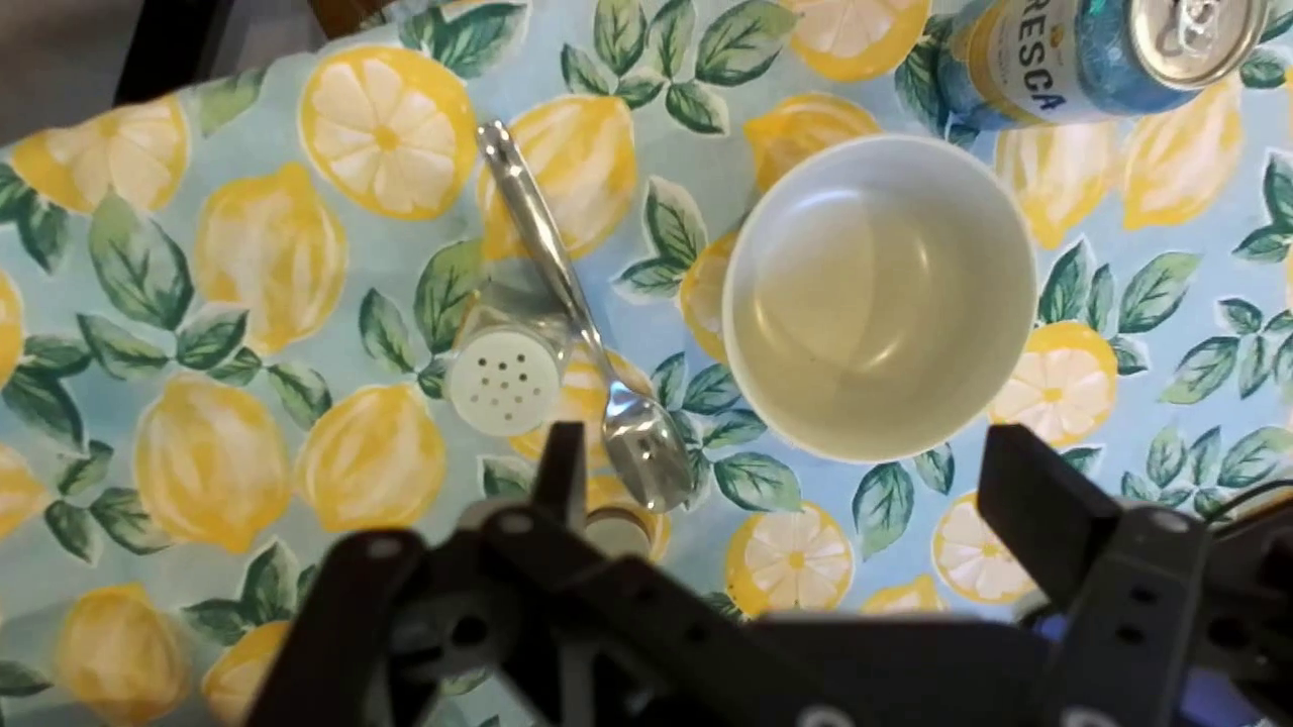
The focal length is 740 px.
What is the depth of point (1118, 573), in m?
0.096
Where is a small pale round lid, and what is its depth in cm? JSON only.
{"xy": [618, 532], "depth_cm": 38.8}
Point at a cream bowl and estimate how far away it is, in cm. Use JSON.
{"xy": [878, 304], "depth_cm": 37.9}
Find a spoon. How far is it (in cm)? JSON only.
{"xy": [546, 232], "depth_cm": 35.1}
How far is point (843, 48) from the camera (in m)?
0.359
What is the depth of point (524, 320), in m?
0.285
